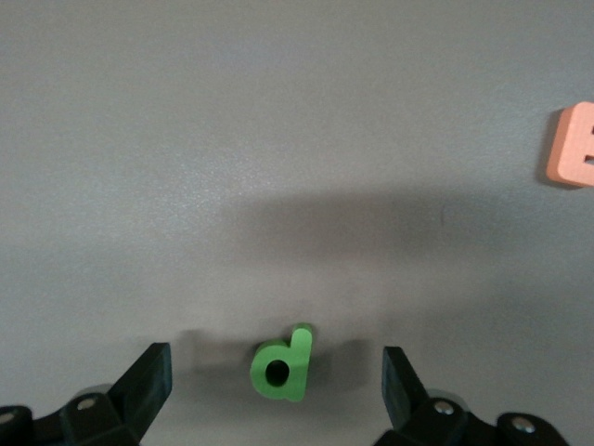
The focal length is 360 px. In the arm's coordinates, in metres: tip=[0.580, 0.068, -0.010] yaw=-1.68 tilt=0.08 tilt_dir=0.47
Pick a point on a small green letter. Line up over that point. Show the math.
Small green letter: at (279, 364)
Spot straight below the gripper: (277, 363)
Error right in the picture: about 0.001 m
Error up in the picture: about 0.001 m
Picture right, in the arm's axes = (cos(yaw), sin(yaw)) = (cos(-1.68), sin(-1.68)) = (-0.109, -0.994)
Picture up, in the arm's axes = (-sin(yaw), cos(yaw)) = (0.994, -0.109)
Move = error right * picture right + error up * picture up = 0.001 * (-0.109, -0.994) + 0.001 * (0.994, -0.109) = (0.001, -0.001) m
Goal = tip + move = (0.580, 0.068) + (0.001, -0.001) = (0.581, 0.067) m
Length of the move = sqrt(0.001^2 + (-0.001)^2) = 0.001 m
Already lined up (within 0.02 m)? 0.001 < 0.02, so yes
